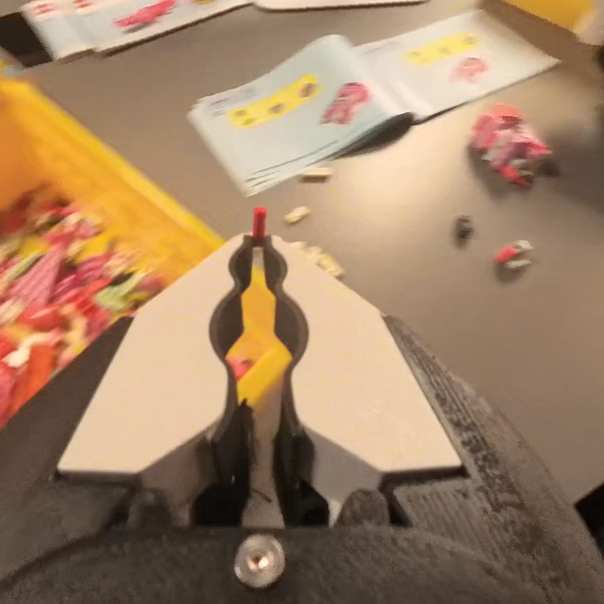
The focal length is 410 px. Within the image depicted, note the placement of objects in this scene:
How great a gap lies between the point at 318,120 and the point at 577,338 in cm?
28.2

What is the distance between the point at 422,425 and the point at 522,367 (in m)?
0.270

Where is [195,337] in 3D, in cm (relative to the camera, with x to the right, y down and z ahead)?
(-2.4, 0.8, 8.9)

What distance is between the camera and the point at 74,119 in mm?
379

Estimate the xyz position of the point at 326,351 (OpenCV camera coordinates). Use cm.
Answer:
(0.5, 1.0, 8.9)

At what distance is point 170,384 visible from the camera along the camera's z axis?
77mm

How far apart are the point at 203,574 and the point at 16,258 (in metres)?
0.338

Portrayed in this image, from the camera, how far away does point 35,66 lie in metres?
0.407

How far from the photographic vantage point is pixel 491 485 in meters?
0.067

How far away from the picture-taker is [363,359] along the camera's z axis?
0.286ft

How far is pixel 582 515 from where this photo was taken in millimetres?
315

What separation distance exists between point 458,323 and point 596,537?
165mm

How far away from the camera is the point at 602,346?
0.321 m

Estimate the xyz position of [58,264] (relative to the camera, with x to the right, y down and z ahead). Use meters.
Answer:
(-0.189, -0.029, 0.299)

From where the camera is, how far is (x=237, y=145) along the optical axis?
1.247 feet

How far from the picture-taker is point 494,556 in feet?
0.193
